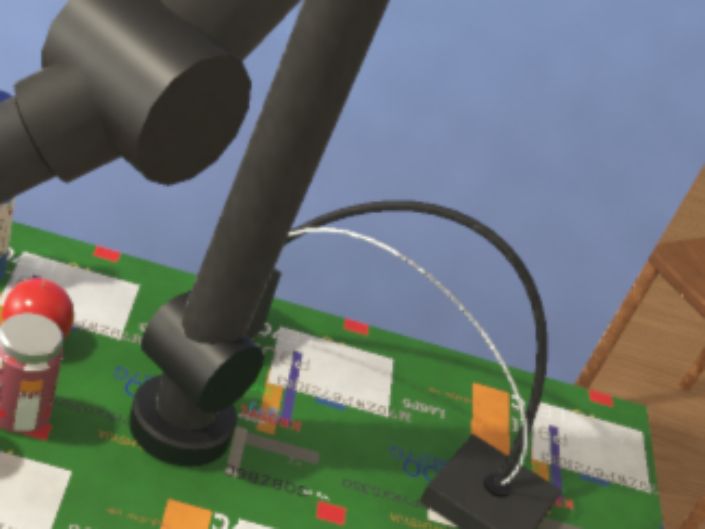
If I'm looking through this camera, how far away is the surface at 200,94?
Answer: 0.70 meters.
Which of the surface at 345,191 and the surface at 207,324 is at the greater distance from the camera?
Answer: The surface at 345,191.
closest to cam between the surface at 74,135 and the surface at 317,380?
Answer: The surface at 74,135.
